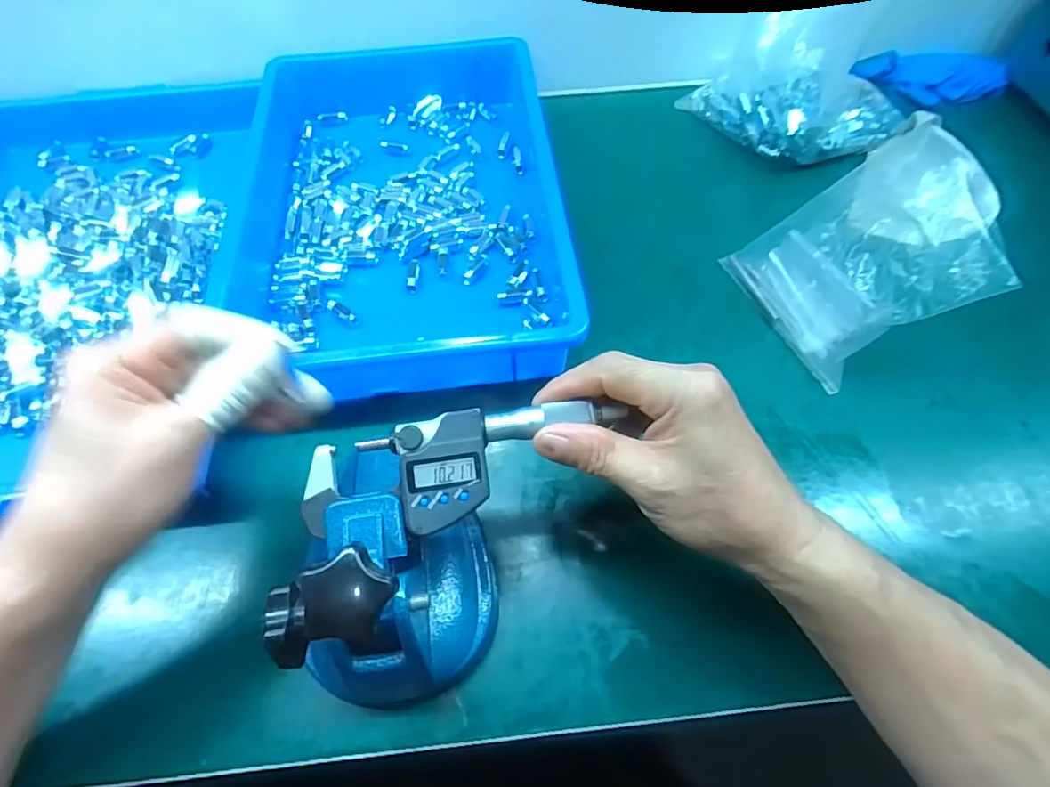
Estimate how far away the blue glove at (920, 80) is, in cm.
56.4
